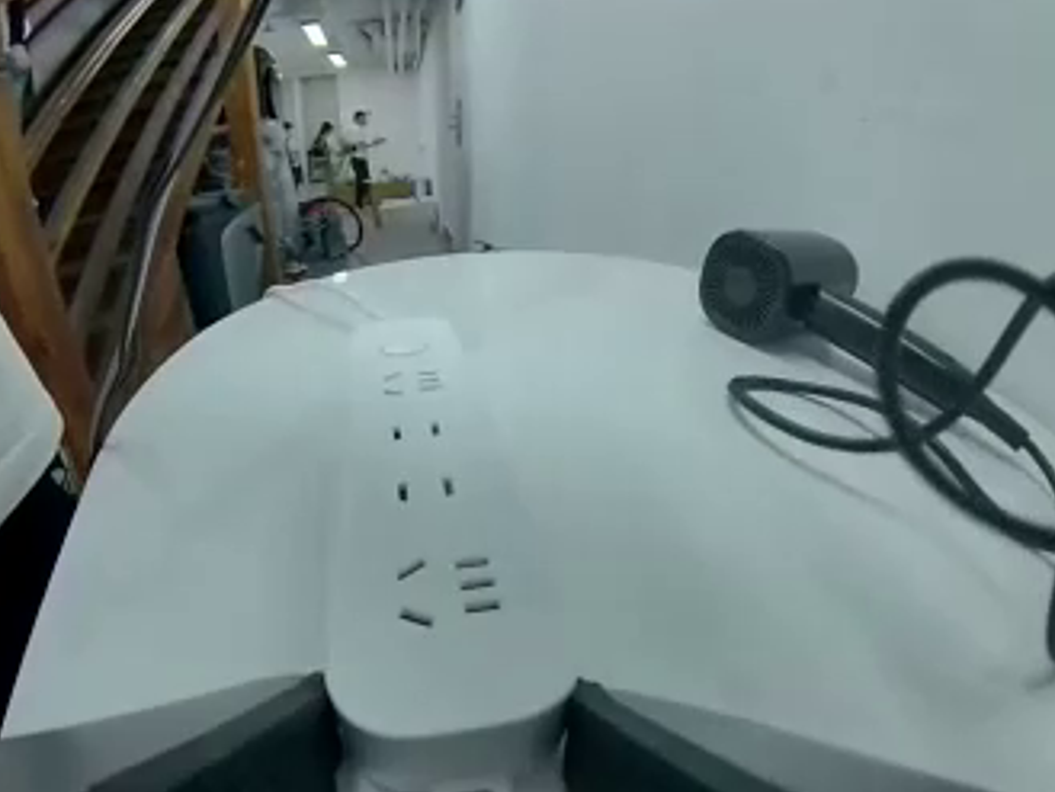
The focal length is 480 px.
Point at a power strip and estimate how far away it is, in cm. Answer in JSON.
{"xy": [450, 678], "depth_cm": 8.8}
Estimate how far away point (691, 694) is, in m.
0.11
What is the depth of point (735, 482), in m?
0.18
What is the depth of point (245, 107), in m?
2.34
